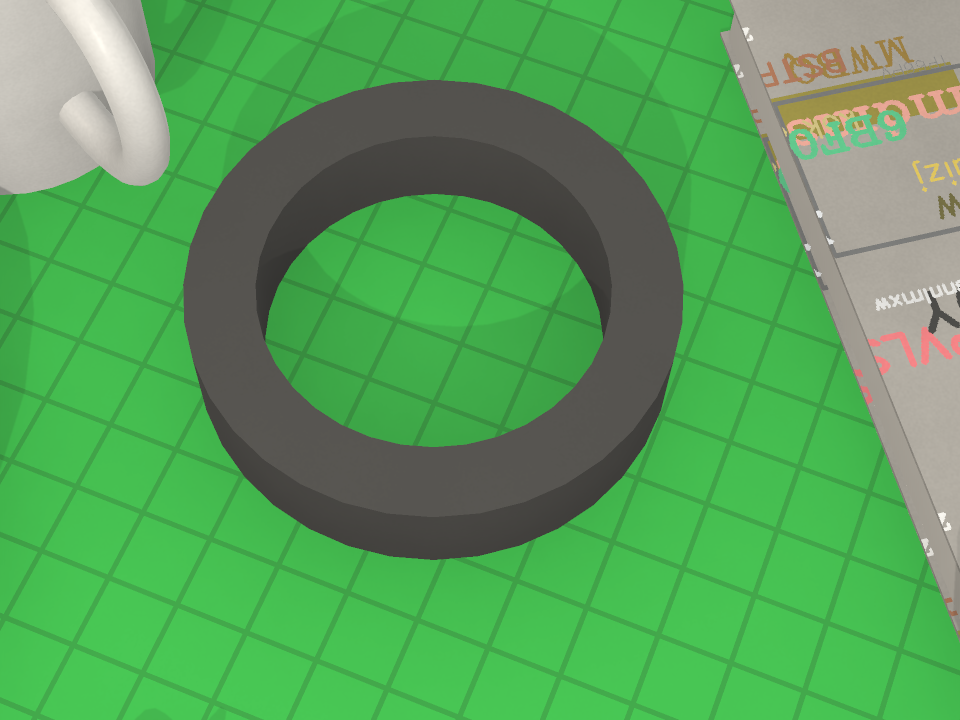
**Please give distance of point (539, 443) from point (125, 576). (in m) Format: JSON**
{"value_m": 0.092}

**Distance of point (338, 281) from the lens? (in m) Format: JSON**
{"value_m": 0.411}

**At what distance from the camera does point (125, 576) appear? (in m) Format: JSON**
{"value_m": 0.378}

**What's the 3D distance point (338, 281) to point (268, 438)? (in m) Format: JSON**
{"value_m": 0.057}

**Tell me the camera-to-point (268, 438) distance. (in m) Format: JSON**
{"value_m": 0.367}

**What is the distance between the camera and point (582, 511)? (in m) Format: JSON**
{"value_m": 0.386}

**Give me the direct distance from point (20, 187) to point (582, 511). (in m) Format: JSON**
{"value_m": 0.151}

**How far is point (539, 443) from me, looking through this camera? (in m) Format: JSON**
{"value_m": 0.367}

